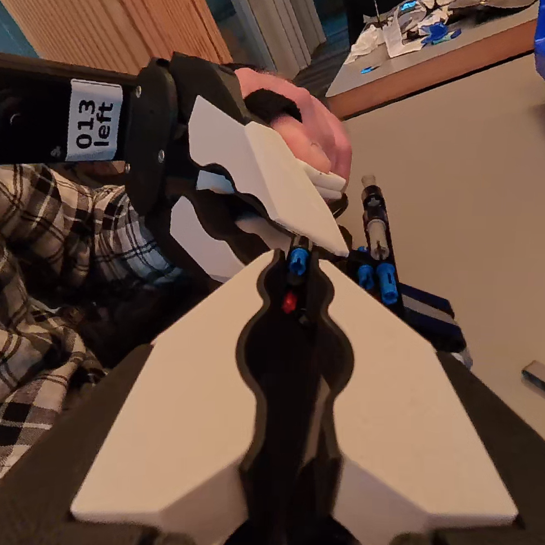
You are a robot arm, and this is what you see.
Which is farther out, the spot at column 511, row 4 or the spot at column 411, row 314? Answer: the spot at column 511, row 4
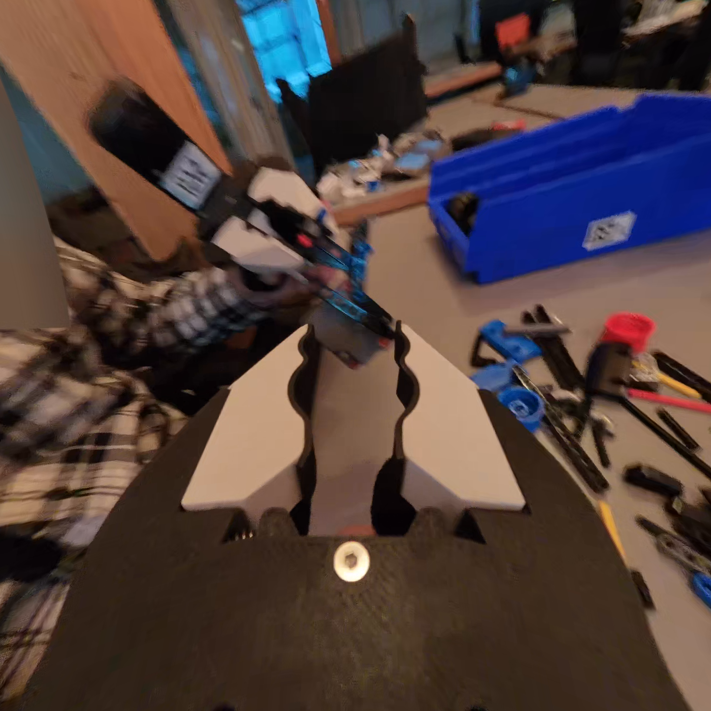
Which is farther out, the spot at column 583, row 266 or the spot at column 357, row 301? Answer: the spot at column 583, row 266
